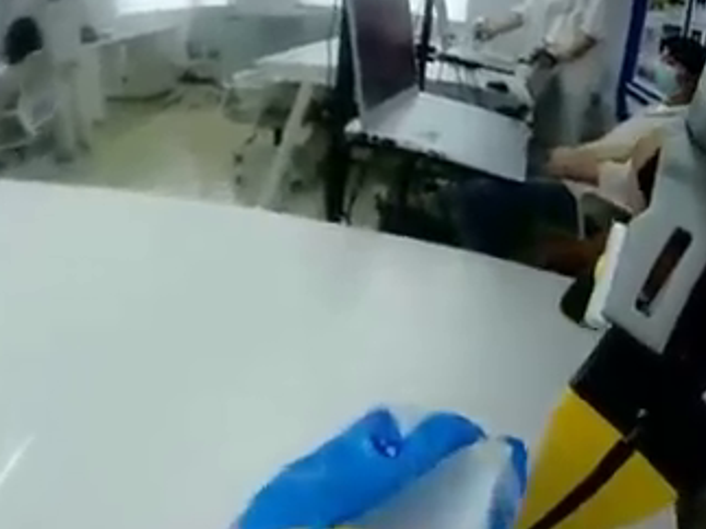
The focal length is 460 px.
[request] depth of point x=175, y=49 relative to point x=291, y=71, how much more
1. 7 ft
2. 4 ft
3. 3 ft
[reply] 1
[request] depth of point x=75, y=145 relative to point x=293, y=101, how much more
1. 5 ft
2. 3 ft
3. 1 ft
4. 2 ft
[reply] 4
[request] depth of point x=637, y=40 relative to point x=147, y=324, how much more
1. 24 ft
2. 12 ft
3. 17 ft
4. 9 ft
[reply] 4
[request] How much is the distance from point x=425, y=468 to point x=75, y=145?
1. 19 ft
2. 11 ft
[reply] 2
